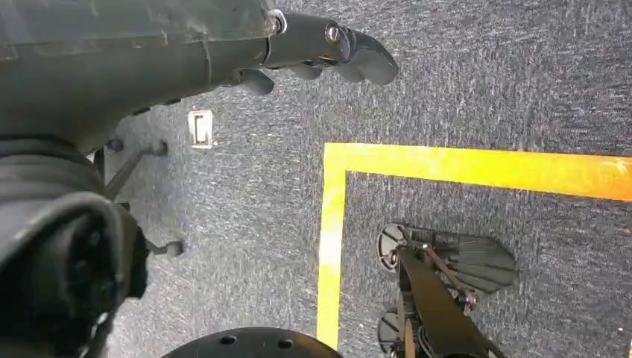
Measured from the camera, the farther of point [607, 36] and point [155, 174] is point [155, 174].
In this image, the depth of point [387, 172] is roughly 20.1 inches.
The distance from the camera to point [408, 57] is 18.7 inches.
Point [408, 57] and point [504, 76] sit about 5.2 inches from each other.
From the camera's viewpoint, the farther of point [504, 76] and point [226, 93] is point [226, 93].
